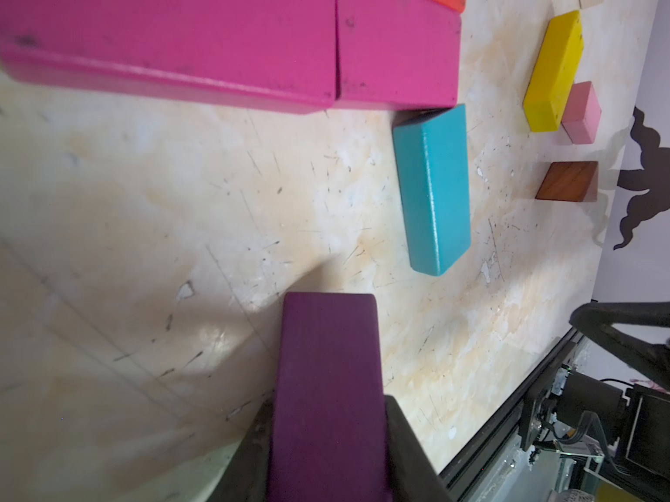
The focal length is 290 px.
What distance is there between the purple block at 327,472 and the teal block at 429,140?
Straight line: 10.0 centimeters.

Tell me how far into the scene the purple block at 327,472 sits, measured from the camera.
Approximately 7.0 centimeters.

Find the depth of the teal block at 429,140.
10.4 centimeters.

